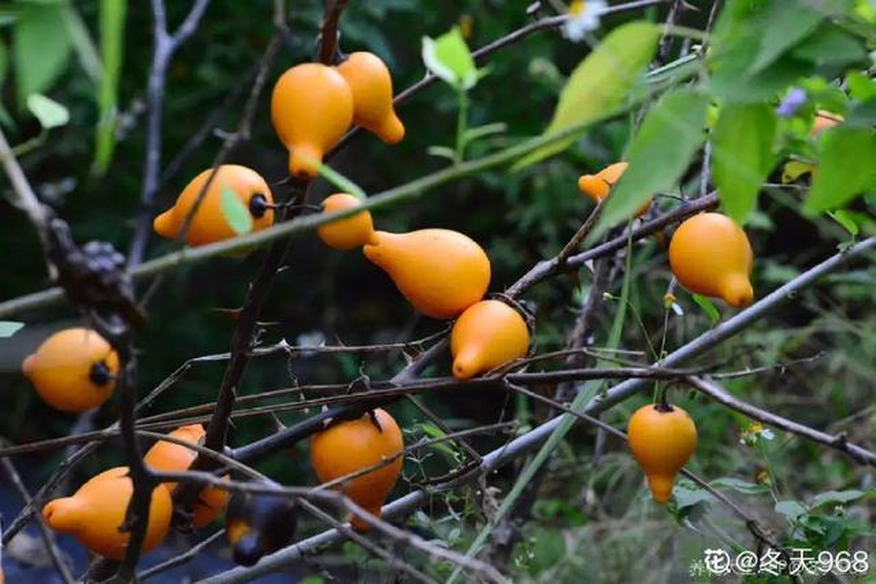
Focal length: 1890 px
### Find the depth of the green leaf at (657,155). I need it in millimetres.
Maybe 695 millimetres.

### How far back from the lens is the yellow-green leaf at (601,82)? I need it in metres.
The yellow-green leaf at (601,82) sits about 0.712 metres away.

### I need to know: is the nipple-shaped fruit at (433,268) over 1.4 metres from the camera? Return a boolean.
False

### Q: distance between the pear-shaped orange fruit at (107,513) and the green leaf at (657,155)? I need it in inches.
My estimate is 12.0 inches.

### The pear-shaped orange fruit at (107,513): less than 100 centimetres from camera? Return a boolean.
True

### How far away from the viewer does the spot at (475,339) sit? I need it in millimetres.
Its depth is about 851 millimetres.

